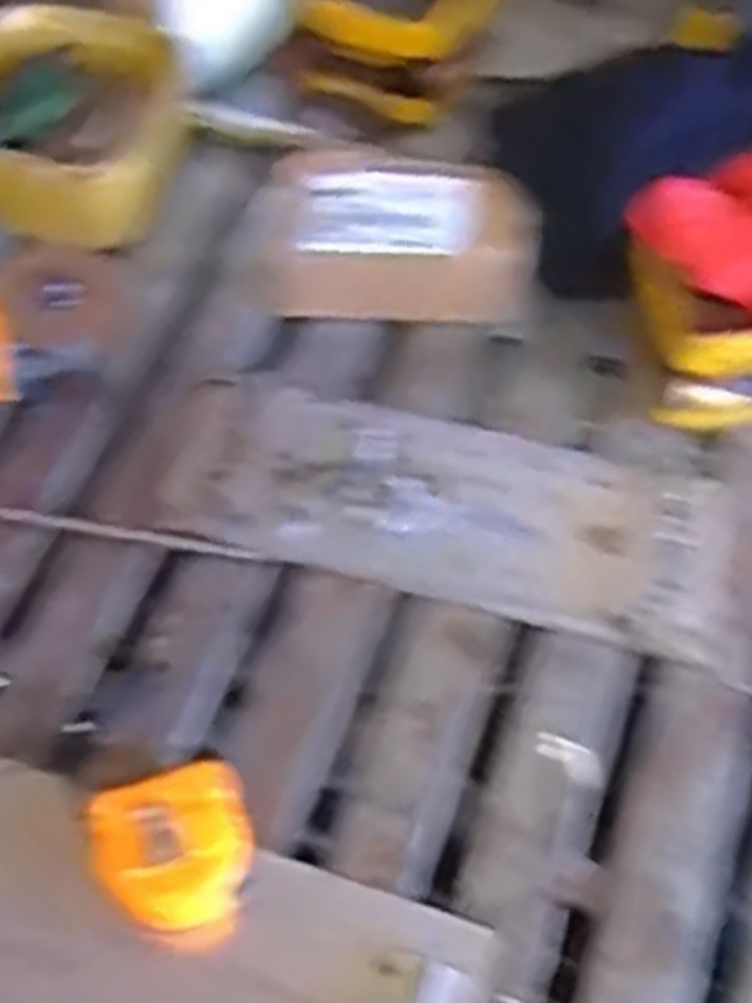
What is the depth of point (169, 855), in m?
0.683
